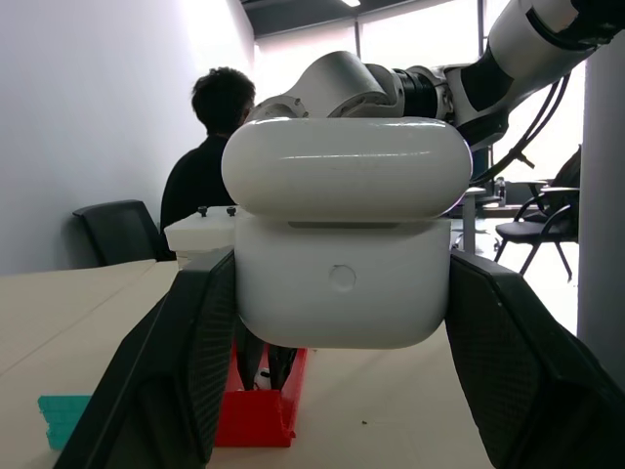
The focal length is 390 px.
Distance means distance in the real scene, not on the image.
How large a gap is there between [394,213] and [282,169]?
0.080 ft

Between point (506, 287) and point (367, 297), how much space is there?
2.8 centimetres

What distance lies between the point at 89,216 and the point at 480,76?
3.071ft

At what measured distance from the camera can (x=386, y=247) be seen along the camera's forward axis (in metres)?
0.084

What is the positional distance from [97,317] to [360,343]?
0.448m

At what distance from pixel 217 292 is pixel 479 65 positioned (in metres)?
0.317

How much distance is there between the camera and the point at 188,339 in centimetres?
6.3

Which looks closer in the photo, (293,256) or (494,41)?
(293,256)

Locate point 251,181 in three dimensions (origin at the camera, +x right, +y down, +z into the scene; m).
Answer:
(-0.012, -0.011, 0.079)

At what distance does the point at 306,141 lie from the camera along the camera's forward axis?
7.8 centimetres

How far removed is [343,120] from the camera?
3.14 inches

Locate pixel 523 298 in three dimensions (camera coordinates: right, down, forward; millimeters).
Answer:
(38, 11, 68)

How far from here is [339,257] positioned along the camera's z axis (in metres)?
0.085

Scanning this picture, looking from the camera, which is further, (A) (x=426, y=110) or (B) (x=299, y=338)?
(A) (x=426, y=110)

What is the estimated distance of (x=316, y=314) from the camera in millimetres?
86

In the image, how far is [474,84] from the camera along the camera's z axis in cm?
31.2

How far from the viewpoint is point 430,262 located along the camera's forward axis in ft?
0.272

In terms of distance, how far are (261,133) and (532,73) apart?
0.288m

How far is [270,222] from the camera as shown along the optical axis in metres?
0.086

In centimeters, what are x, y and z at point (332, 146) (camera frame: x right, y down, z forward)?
(0.4, -1.8, 7.7)
